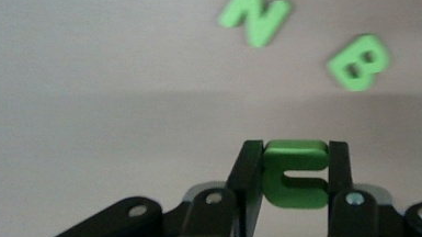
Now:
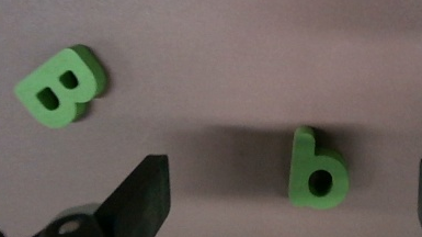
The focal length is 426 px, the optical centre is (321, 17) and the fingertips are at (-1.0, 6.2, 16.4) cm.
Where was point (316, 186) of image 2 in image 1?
out of view
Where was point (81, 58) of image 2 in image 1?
[374, 42]
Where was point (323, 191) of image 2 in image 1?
out of view
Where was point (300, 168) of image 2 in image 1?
out of view
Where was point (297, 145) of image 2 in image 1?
out of view
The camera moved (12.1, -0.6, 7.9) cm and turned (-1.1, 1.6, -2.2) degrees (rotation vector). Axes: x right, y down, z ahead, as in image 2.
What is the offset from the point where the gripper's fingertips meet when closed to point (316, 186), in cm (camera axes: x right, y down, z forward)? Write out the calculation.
In image 1: out of view, so can't triangulate
Depth ~ 18.1 cm
Right of the camera = (x - centre x) * depth / focal length = (316 - 321) * 18.1 / 426 = -0.2 cm
Down from the camera = (y - centre y) * depth / focal length = (186 - 17) * 18.1 / 426 = 7.2 cm
From the fingertips = (right, down, depth) - fingertips = (-0.2, 7.2, 18.1) - (-1.0, 6.2, 16.4) = (0.8, 1.0, 1.7) cm
Would the fingertips close on that exact spot? no
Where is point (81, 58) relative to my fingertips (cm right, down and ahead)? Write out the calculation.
In image 1: (374, 42)
Lens distortion: small
Without the rotation = (374, 42) rotated by (1.1, -1.6, 2.2) degrees = (361, 36)
Parallax in x = 361 - 81 = 280 px
Pixels from centre = 361 - 321 = 40 px
Depth = (focal length * move right - pixels from centre * move ahead) / parallax = (426 * 12.1 - 40 * 7.9) / 280 = (5154.6 - 316) / 280 = 4838.6 / 280 = 17.3 cm
Right of the camera = (x - centre x) * depth / focal length = (81 - 321) * 17.3 / 426 = -9.7 cm
Down from the camera = (y - centre y) * depth / focal length = (58 - 17) * 17.3 / 426 = 1.7 cm
From the fingertips = (right, down, depth) - fingertips = (-9.7, 1.7, 17.3) - (-1.0, 6.2, 16.4) = (-8.7, -4.5, 0.9) cm
Would the fingertips close on that exact spot? no
